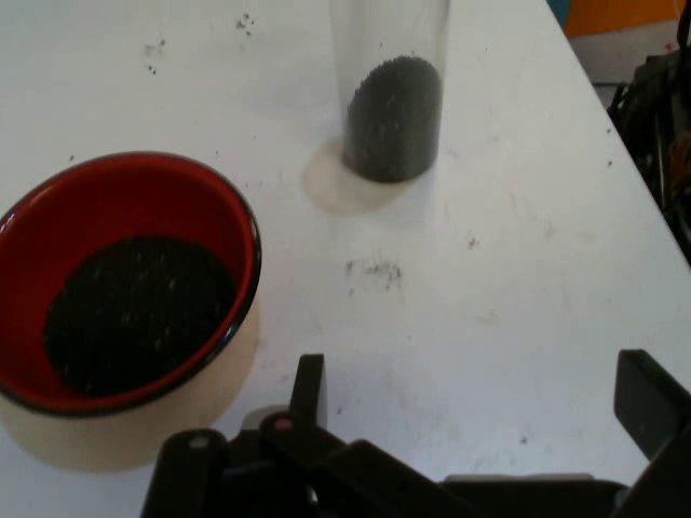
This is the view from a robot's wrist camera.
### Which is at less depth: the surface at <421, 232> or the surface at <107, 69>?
The surface at <421, 232>

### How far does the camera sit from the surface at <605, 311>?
37 cm

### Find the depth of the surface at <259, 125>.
47 cm

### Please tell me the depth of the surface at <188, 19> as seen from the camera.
53 cm

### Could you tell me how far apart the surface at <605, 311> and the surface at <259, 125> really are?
26 cm

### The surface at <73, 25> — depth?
54 cm

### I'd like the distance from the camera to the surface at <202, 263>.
39 cm

